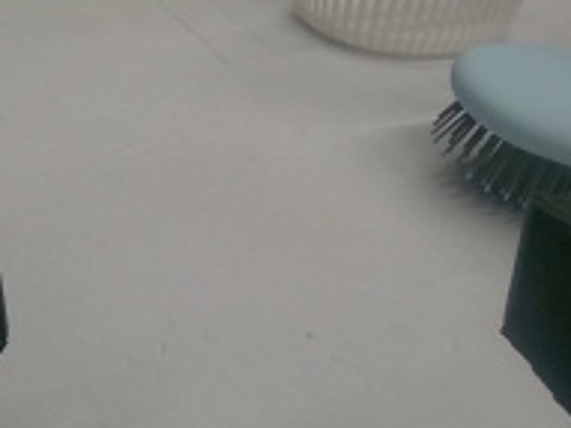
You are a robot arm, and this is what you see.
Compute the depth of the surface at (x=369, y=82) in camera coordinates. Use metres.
0.328 m
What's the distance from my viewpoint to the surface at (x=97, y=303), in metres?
0.184 m
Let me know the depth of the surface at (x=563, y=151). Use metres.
0.221 m
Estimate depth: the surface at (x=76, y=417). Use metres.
0.152 m
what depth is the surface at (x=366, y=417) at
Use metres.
0.166 m
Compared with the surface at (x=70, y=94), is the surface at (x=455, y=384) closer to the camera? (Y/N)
Y
